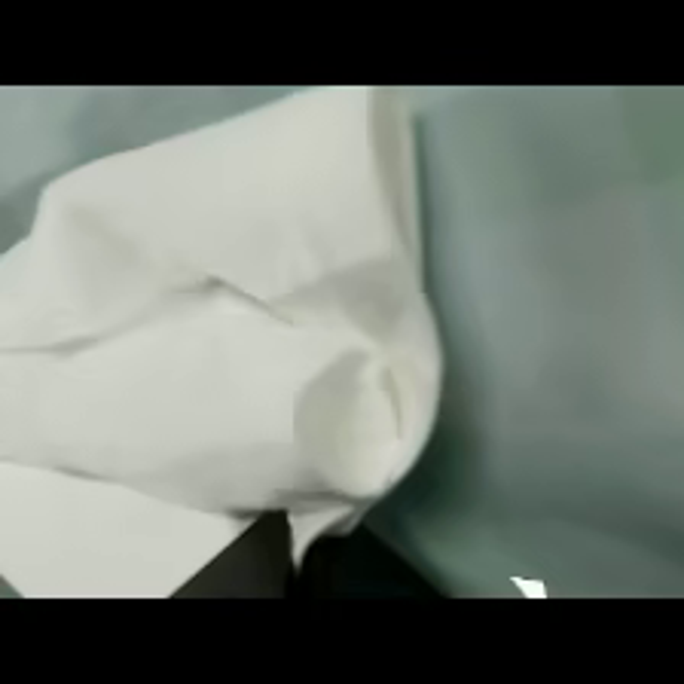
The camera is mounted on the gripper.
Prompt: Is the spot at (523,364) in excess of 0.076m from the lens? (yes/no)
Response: yes

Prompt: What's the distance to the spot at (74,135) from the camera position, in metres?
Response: I'd estimate 0.22m.

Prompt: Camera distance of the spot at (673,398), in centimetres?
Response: Roughly 12cm.

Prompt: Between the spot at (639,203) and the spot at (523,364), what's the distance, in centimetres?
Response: Just about 4cm.

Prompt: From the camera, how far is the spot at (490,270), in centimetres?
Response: Maybe 13cm.

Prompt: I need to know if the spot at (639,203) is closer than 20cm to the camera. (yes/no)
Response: yes

